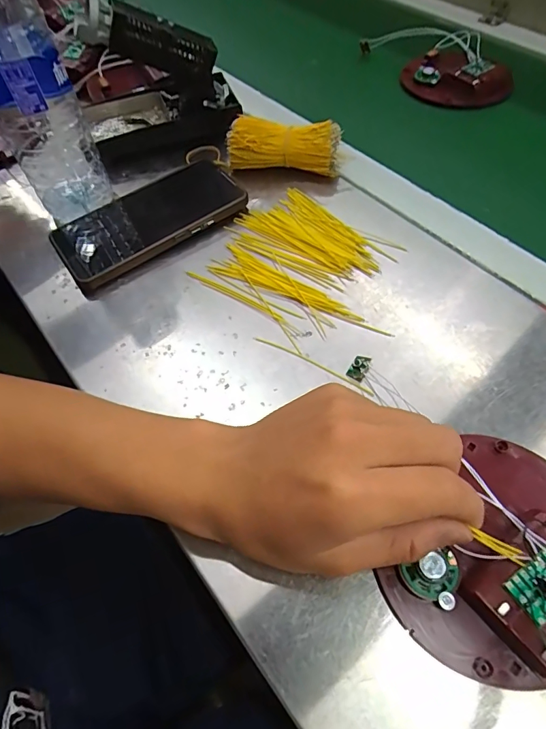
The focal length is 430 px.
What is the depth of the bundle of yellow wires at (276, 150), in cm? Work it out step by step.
Opposite edges: (226, 141), (338, 149)
Real size ≈ 10.1 cm
Size in pixels = √((338 − 226)² + (149 − 141)²) = 112 px
Distance from the camera = focal length × real size ÷ size in pixels = 430 × 10.1 ÷ 112 = 38.8 cm
